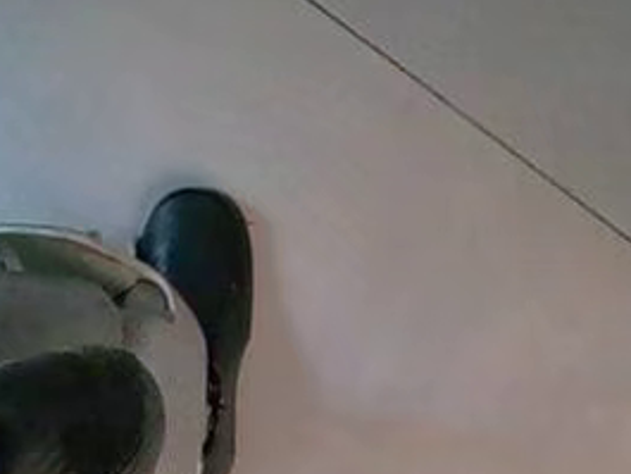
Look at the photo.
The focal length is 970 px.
Find the distance between pixel (448, 120) and pixel (608, 425). Report lengths in inches.
Approximately 8.8 in.
the depth at pixel (141, 208), in inches?
Depth: 23.8 in.
How much depth separates pixel (53, 448) from pixel (448, 120), in inches?
by 20.5 in
